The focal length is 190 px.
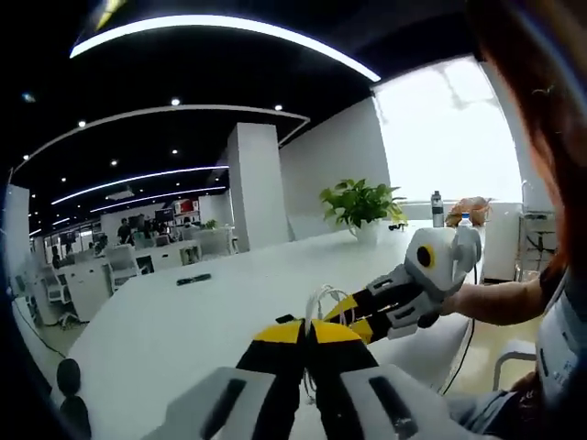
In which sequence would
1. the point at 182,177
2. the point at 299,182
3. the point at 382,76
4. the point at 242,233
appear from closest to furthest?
the point at 382,76, the point at 242,233, the point at 299,182, the point at 182,177

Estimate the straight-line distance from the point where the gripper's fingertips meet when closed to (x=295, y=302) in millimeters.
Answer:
337

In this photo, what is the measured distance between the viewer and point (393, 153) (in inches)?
86.26

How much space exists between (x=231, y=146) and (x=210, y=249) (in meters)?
1.83

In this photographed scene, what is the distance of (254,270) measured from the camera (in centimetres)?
73.6

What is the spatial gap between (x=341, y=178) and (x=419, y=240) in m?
2.91

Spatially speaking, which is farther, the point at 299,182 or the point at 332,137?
the point at 299,182

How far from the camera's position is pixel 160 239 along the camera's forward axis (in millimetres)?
2411

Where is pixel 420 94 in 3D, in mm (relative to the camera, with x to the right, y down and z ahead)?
(1472, -1692, 1602)

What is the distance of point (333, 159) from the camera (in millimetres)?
3001

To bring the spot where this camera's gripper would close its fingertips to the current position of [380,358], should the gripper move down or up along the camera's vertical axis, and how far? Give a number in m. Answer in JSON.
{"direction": "down", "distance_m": 0.127}

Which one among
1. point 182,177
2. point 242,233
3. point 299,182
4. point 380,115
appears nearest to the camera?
point 380,115

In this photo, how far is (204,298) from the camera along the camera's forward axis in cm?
49.9

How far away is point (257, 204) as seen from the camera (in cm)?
286.1

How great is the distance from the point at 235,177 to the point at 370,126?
7.208 feet

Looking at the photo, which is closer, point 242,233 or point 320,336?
point 320,336

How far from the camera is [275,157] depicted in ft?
9.93

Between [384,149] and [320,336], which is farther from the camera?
[384,149]

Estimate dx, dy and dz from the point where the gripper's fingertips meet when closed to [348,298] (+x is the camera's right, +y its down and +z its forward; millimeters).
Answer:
(57, 28, 86)

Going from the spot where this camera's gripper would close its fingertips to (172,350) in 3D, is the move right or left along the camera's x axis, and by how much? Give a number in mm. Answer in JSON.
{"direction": "left", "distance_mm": 237}

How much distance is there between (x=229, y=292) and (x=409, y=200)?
231.9 centimetres

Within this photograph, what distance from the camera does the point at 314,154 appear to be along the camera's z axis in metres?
3.35

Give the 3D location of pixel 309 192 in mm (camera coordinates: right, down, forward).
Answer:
(143, -736, 3596)

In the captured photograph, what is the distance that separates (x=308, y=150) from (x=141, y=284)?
11.280 feet

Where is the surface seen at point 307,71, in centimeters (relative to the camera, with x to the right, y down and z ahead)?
(7.3, -205.0, 184.2)

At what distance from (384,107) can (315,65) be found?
1.10 m

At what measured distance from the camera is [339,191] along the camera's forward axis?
1.04 m
